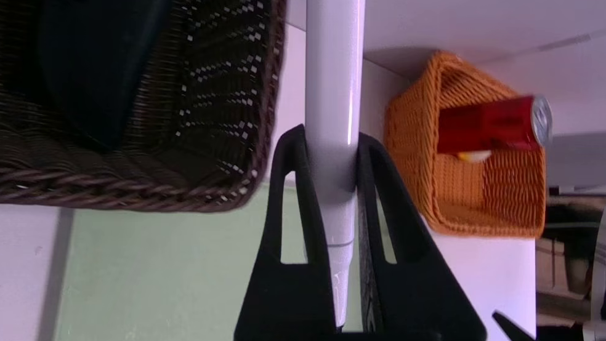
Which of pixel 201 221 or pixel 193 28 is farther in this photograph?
pixel 201 221

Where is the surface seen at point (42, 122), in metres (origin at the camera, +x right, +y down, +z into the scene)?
(-0.173, -0.032, 0.257)

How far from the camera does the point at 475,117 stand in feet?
1.435

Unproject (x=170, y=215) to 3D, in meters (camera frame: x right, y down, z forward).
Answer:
(-0.106, 0.036, 0.318)

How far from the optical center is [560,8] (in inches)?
13.37

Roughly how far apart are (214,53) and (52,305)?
0.208 meters

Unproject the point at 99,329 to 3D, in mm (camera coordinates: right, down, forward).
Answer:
(-145, 113, 282)

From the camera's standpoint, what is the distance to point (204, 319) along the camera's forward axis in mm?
333

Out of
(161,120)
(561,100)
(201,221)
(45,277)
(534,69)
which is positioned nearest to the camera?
(45,277)

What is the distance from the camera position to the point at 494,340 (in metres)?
0.643

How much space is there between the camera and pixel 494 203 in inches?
23.91

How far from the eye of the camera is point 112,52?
21.6 cm

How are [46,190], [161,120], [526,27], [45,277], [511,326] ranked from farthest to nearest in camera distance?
[511,326], [526,27], [161,120], [45,277], [46,190]

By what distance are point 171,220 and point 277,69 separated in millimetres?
149

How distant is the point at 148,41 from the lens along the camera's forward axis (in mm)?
219

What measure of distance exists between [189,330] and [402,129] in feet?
0.986

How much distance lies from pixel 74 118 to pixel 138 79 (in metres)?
0.045

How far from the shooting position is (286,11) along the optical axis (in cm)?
27.1

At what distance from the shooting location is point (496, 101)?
1.389 ft

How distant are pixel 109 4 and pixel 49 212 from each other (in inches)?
5.88

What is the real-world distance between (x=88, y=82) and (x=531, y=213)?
0.583 m

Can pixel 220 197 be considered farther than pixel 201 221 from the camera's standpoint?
No

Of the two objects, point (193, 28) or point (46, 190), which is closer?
point (46, 190)
